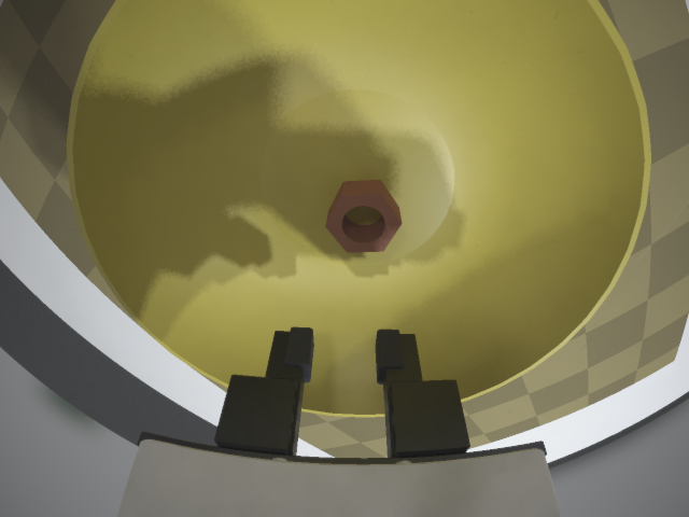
Estimate depth: the nut at pixel (363, 233).
14 cm from the camera.
camera distance: the bowl at pixel (329, 100) less than the point at (280, 185)? Reply YES or NO.
YES.
Which is the far one, the point at (584, 354) or the point at (151, 367)?
The point at (151, 367).
Are the camera and the point at (348, 120) separated by more than 5 cm? Reply YES or NO.
YES.
